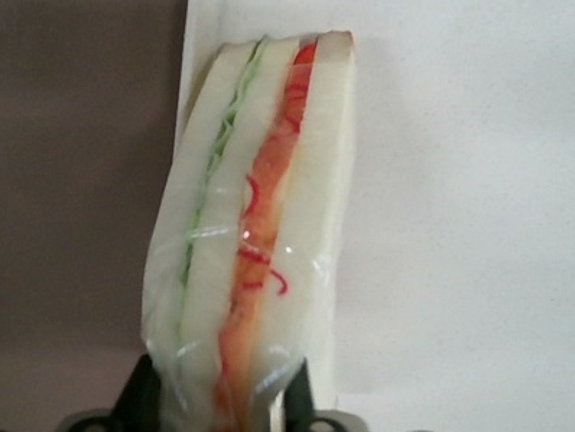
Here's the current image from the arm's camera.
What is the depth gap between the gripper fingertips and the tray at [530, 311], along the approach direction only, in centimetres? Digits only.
7.6
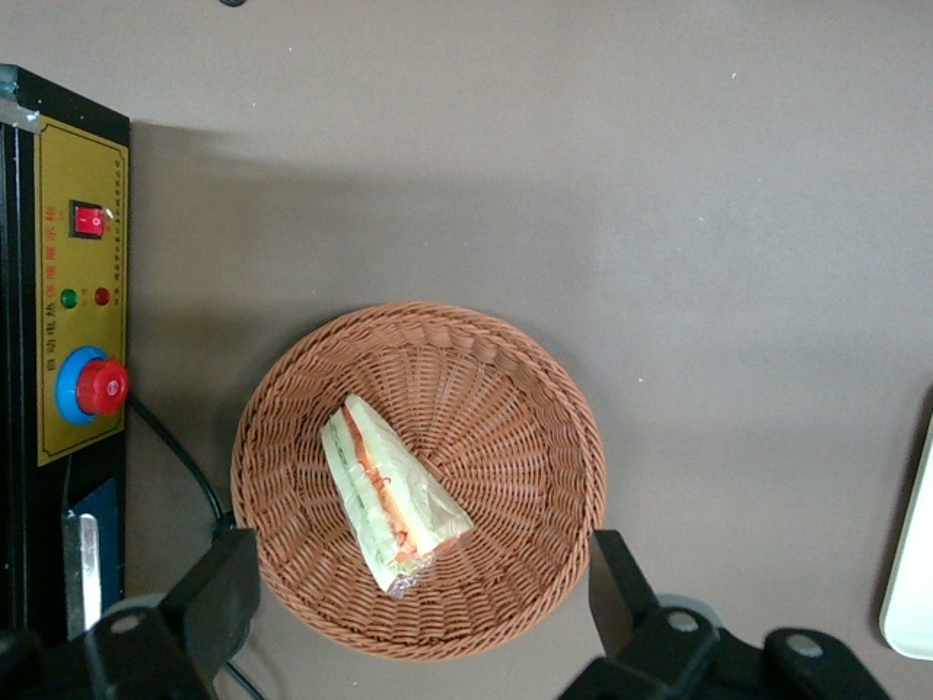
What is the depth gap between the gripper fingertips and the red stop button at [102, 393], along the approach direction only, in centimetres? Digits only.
24.7
